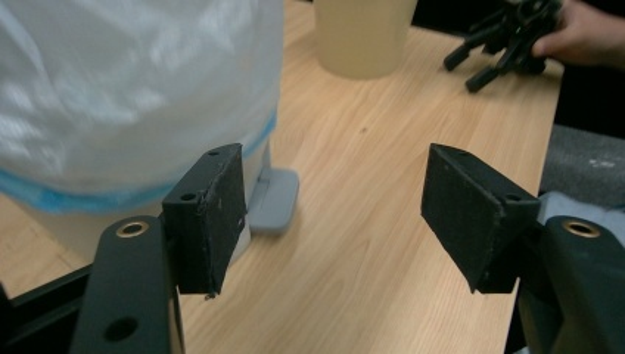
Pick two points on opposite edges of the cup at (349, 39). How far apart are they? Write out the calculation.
True span ≈ 12.8 cm
Edges: (317, 39), (404, 39)
Span in the image = 404 − 317 = 87 px
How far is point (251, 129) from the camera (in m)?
0.175
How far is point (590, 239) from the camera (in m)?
0.065
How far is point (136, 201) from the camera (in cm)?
14.9
